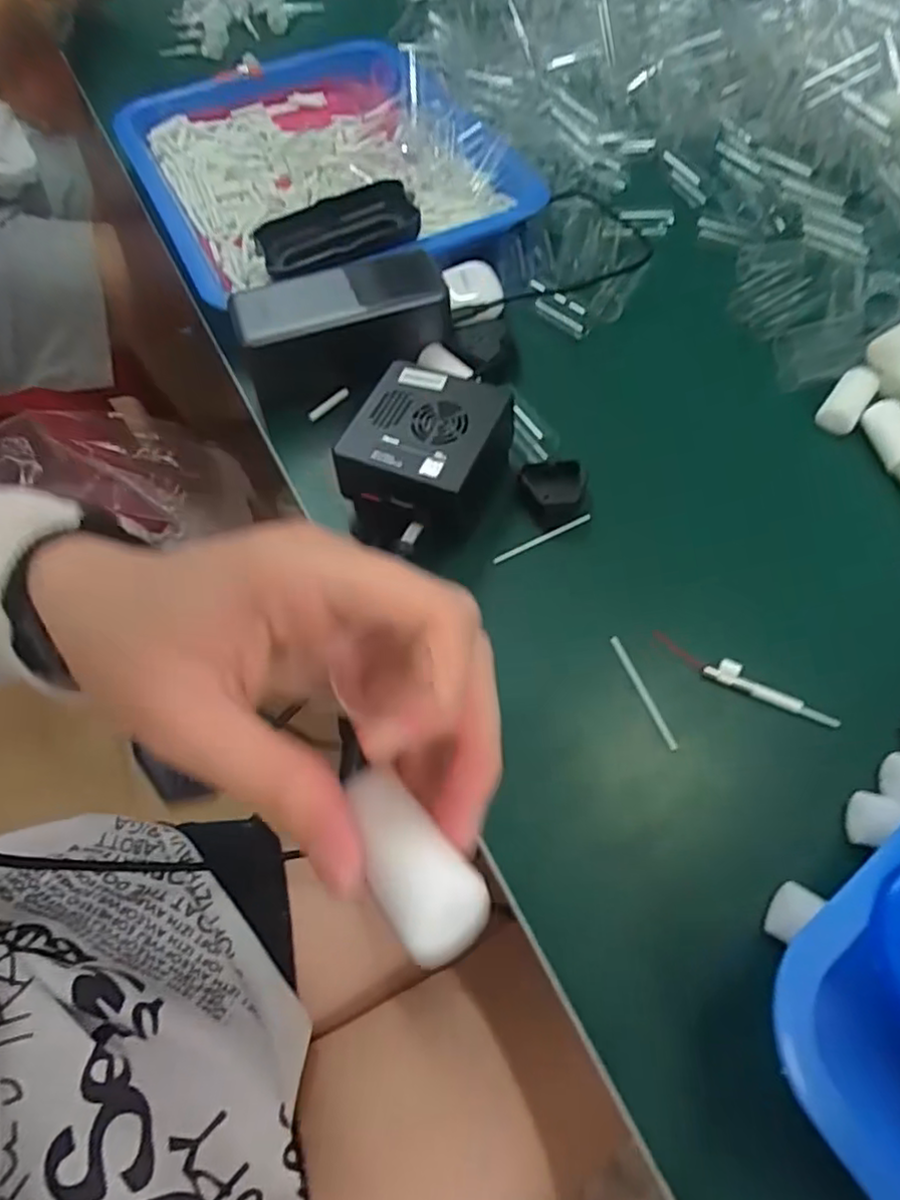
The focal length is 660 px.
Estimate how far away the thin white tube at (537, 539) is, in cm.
36.0
